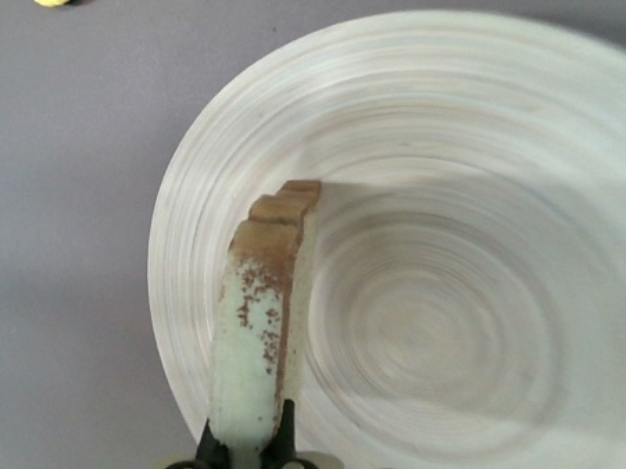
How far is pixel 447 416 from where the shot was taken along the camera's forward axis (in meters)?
0.262

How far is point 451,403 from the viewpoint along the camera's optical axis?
25.9 centimetres

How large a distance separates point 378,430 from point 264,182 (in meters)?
0.143

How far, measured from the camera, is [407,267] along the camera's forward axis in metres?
0.263

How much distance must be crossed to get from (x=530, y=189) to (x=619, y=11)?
0.071 m

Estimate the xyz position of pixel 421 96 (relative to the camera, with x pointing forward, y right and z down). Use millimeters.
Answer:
(221, 44, -56)

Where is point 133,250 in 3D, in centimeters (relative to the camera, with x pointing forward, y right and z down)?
(35.0, -11.8, 1.1)

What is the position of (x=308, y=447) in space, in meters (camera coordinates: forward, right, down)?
(0.305, -0.003, 0.121)

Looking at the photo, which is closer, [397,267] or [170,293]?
[397,267]

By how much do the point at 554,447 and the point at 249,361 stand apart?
0.588 feet

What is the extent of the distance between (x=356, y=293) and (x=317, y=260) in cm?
2.6

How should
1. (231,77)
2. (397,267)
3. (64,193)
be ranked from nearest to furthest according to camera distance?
(397,267) → (231,77) → (64,193)

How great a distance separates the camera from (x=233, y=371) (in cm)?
12.6

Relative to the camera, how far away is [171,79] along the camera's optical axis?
30.4 cm

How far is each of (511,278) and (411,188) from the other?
0.196 ft

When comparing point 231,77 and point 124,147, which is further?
point 124,147

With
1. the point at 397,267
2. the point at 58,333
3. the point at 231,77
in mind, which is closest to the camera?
the point at 397,267

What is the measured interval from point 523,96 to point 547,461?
0.160 meters

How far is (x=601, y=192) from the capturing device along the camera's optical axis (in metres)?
0.205

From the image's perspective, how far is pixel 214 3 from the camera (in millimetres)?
280

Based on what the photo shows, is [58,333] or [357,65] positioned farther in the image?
[58,333]

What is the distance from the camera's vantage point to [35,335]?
42.9cm

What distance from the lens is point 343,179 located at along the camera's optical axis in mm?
255
